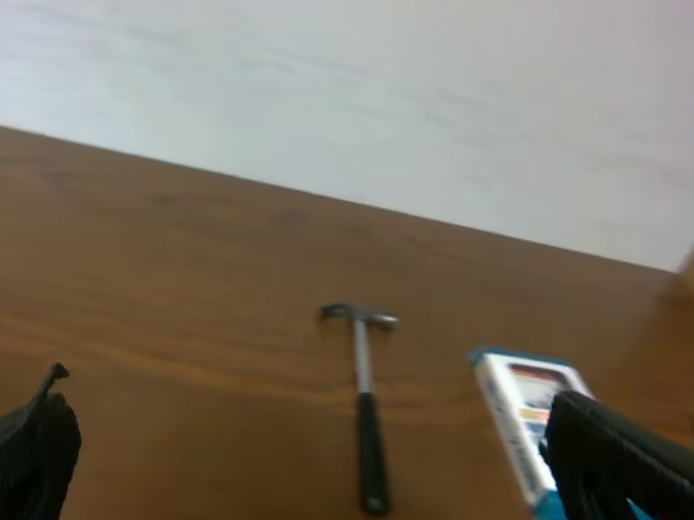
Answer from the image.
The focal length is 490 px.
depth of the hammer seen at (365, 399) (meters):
0.33
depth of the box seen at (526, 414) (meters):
0.35
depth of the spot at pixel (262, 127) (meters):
0.57
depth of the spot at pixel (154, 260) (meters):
0.41
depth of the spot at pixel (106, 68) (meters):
0.53
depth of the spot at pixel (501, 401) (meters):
0.36
